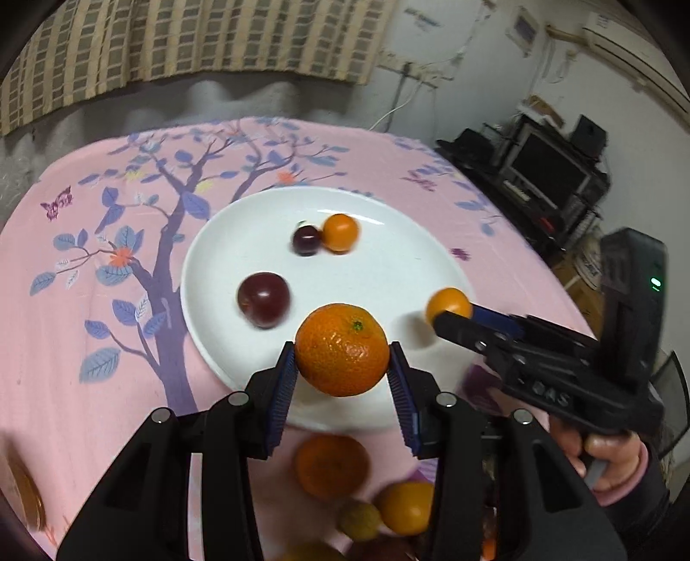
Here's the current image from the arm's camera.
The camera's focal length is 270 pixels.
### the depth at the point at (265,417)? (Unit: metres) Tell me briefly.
Relative to the camera, the point at (265,417) sits at a depth of 0.069 m.

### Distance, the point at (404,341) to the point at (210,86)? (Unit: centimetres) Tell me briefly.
The 3D distance between the point at (404,341) and the point at (210,86) comes to 94.0 cm.

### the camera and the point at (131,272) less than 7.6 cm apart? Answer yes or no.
no

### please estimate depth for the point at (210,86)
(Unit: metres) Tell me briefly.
From where the picture was taken, the point at (210,86) is about 0.616 m away.

